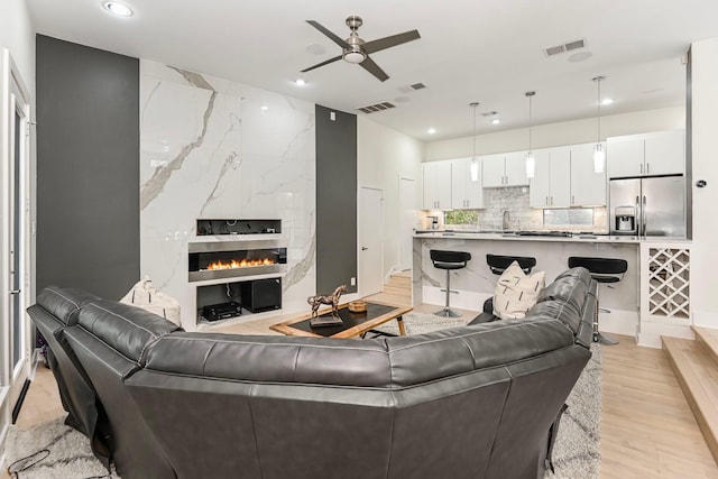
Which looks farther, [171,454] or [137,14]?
[137,14]

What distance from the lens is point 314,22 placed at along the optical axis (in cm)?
292

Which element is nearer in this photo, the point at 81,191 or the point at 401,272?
the point at 81,191

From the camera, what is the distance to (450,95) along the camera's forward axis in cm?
548

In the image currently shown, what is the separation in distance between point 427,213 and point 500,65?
4.40m

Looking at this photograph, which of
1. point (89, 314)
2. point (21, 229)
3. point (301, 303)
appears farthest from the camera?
point (301, 303)

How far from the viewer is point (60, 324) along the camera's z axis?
72.1 inches

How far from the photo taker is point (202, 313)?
4758 millimetres

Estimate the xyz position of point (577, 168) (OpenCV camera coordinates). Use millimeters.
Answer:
(3672, -1189, 6273)

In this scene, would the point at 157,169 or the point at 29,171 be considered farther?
the point at 157,169

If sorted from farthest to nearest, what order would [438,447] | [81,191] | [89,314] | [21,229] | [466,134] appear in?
[466,134] > [81,191] > [21,229] > [89,314] > [438,447]

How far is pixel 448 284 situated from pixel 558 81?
9.98 ft

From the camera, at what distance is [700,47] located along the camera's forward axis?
12.2 feet

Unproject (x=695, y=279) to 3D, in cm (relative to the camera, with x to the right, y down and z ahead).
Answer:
(338, 41, 375)

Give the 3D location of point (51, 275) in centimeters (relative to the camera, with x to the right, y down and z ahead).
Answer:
(-300, 35, 363)

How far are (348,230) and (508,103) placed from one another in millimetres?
3240

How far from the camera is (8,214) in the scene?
7.80 feet

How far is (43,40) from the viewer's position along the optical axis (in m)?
3.60

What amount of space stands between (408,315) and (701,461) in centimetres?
329

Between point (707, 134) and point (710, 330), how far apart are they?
1926 millimetres

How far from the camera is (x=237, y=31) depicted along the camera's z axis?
3.60 m

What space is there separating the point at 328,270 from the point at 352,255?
0.61 meters

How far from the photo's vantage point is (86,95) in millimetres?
3828
